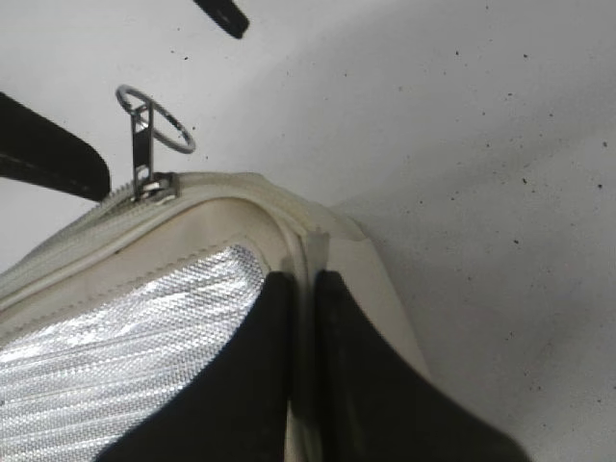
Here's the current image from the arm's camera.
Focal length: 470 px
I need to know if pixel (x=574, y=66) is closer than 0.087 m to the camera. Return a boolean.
False
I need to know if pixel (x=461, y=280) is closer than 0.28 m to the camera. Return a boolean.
True
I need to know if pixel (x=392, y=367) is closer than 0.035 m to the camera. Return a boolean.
False
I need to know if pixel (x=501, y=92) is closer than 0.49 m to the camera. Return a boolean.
True
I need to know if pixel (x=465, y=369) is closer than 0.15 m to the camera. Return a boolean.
False
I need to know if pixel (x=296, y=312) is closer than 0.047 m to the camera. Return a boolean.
False
